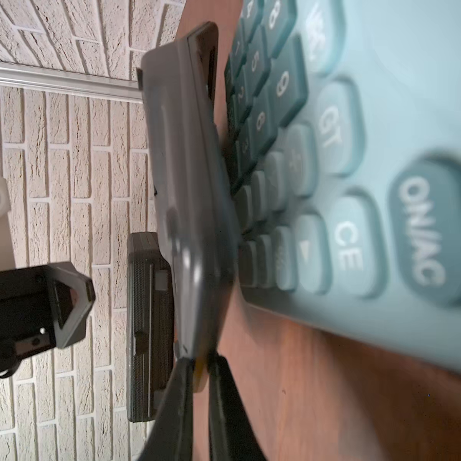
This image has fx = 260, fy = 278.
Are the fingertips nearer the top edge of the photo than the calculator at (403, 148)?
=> No.
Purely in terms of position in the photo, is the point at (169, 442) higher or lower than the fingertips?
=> Lower.
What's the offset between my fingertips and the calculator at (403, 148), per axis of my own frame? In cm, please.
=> 3.0 centimetres to the right; 8.0 centimetres up; 2.2 centimetres back.
